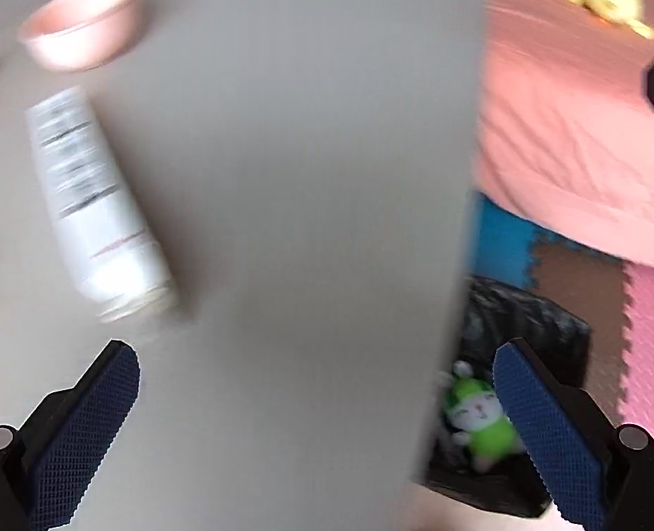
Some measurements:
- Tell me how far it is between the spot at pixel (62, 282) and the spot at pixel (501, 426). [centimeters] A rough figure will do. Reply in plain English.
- The straight-line distance between the spot at pixel (62, 282) and the spot at pixel (501, 426) is 81 centimetres.
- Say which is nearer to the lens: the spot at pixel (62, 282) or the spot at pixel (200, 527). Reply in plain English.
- Between the spot at pixel (62, 282) and the spot at pixel (200, 527), the one closer to the camera is the spot at pixel (200, 527).
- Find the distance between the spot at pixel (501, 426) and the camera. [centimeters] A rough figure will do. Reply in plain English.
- The spot at pixel (501, 426) sits 77 centimetres from the camera.
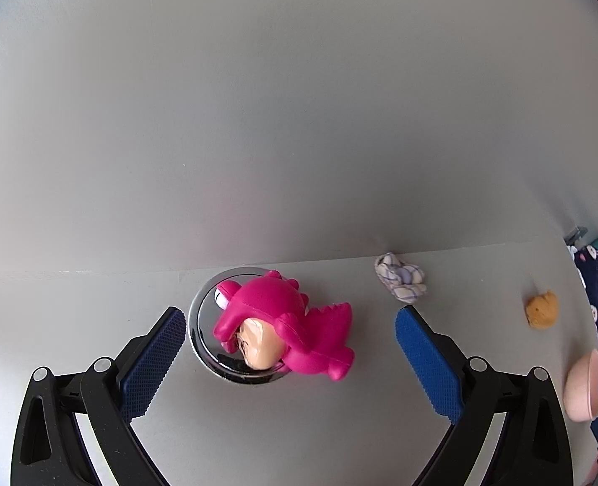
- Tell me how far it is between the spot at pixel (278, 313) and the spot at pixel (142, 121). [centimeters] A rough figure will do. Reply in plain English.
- The straight-line distance between the spot at pixel (278, 313) and the spot at pixel (142, 121) is 10 centimetres.
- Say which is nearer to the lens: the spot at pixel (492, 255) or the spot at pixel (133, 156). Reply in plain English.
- Between the spot at pixel (492, 255) and the spot at pixel (133, 156), the one closer to the camera is the spot at pixel (133, 156).
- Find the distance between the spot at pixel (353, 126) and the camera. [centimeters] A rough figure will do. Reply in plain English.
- The spot at pixel (353, 126) sits 10 centimetres from the camera.
